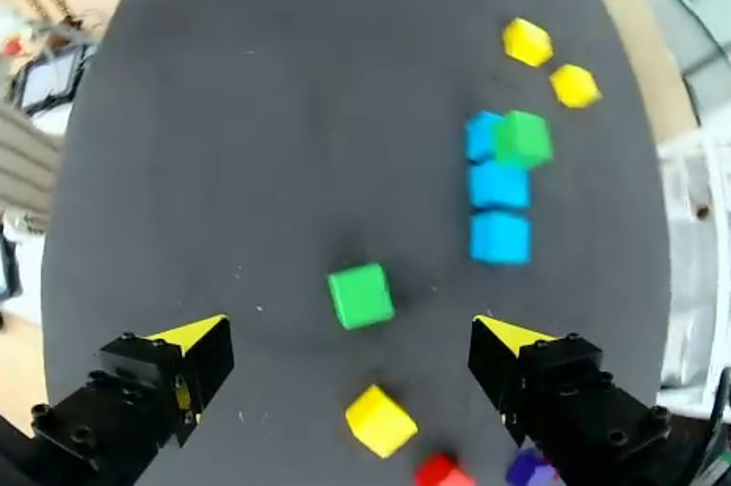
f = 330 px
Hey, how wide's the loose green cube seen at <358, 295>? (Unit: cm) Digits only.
3.4
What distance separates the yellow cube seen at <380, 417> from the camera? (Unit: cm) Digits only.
16.7
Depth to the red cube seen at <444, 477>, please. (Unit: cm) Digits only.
16.9
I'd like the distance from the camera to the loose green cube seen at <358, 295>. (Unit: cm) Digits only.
18.1
